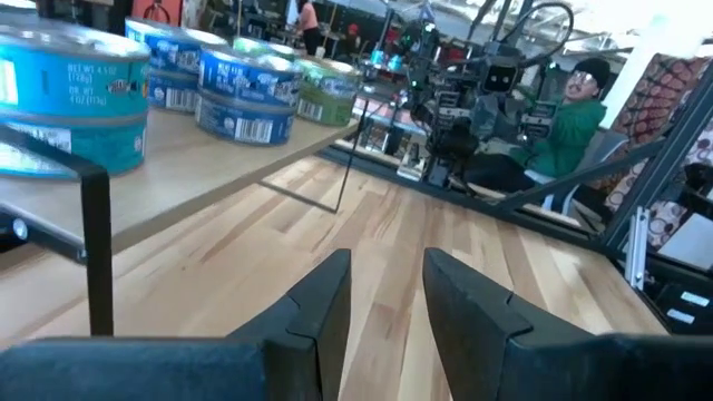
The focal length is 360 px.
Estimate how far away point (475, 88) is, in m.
0.560
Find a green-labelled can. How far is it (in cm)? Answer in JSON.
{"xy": [330, 85], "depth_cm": 41.6}
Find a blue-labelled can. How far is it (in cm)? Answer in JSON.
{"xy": [246, 123], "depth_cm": 29.4}
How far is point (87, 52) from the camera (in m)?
0.164
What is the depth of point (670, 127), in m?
0.604
